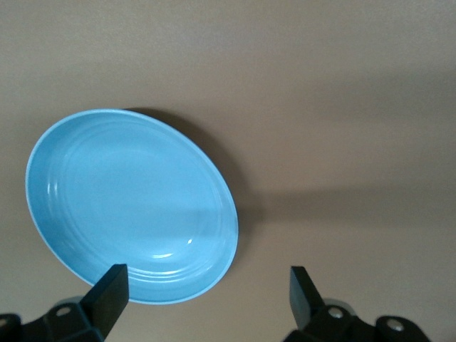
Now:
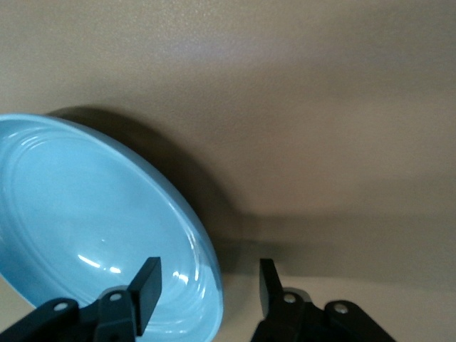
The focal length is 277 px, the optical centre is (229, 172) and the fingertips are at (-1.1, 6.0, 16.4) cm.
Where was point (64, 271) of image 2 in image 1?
[98, 243]
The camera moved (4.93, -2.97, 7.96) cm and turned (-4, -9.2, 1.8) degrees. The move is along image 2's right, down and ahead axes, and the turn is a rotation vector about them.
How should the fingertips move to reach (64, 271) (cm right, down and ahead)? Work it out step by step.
Match in image 1: (98, 243)
Lens distortion: small
Corrected for the turn = (98, 243) rotated by (4, 9.2, -1.8) degrees = (152, 222)
Disparity in x = 152 - 64 = 88 px
Pixels from centre = 152 - 229 = -77 px
Depth = (focal length * move right - pixels from centre * move ahead) / disparity = (277 * 4.93 - (-77) * 7.96) / 88 = (1365.61 - (-612.92)) / 88 = 1978.53 / 88 = 22.5 cm
Right of the camera ≈ -13.6 cm
Down from the camera ≈ 8.2 cm
Offset = (right, down, depth) - fingertips = (-13.6, 8.2, 22.5) - (-1.1, 6.0, 16.4) = (-12.5, 2.2, 6.1) cm
Between the fingers? no
